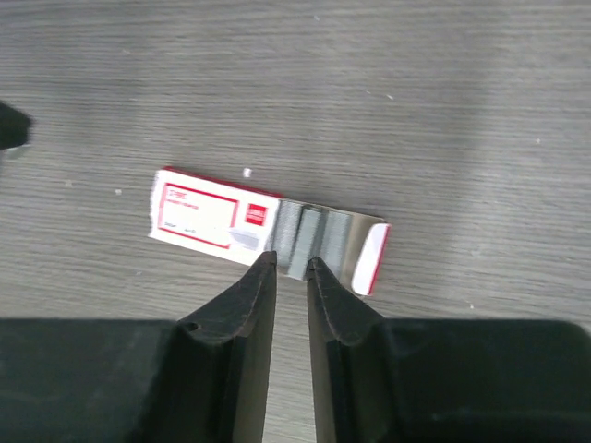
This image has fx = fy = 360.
Depth estimate for pixel (258, 46), please.
A) 24 inches B) 13 inches C) 7 inches
-> C
Could you estimate how far pixel (178, 259) is from the camera?
A) 36 inches B) 8 inches C) 22 inches D) 13 inches
-> B
How far does the camera sit from pixel (537, 81)?
A) 6 inches B) 13 inches
-> A
What's the distance to pixel (102, 78) from the camera position?
A) 8 inches B) 2 inches C) 4 inches
-> A
Looking at this photo, what's the depth of pixel (284, 155)?
A) 7 inches B) 5 inches
-> A
Which has more distance from the camera: pixel (569, 92) or pixel (245, 391)?
A) pixel (569, 92) B) pixel (245, 391)
-> A
